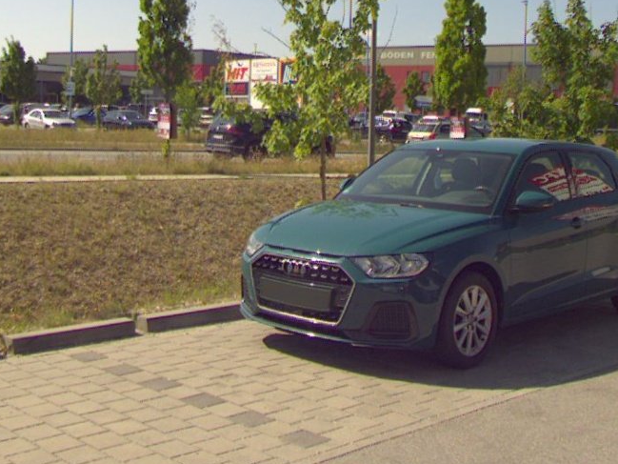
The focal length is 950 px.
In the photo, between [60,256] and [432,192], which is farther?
[60,256]

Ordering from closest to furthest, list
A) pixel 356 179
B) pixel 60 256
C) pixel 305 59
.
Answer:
pixel 356 179, pixel 305 59, pixel 60 256

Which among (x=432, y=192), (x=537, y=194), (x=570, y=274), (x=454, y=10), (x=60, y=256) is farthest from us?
(x=454, y=10)

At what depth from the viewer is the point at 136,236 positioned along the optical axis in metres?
15.5

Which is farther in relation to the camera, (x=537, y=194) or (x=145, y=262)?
(x=145, y=262)

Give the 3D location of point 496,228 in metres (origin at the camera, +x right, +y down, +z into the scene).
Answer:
(1.22, -0.04, 6.42)

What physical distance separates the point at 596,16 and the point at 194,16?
9366mm

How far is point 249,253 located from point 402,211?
113 cm

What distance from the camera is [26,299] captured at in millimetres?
12828

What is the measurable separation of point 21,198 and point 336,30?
578 centimetres

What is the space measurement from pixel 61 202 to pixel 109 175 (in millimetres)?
4028

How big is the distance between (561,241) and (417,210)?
1183 mm

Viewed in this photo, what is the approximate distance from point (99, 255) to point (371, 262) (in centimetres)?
914

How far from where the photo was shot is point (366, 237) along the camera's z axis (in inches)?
240

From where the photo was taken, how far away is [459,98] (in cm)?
2957

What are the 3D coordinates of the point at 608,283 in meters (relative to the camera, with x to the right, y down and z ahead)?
(2.26, 0.36, 7.61)

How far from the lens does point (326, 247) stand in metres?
6.22

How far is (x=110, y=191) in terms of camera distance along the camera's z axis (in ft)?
54.1

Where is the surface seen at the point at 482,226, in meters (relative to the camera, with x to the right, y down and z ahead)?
(1.11, -0.05, 6.33)

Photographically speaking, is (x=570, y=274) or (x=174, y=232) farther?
(x=174, y=232)

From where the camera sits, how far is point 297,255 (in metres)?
6.32

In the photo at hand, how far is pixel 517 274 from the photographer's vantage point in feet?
21.6

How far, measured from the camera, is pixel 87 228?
15007 mm
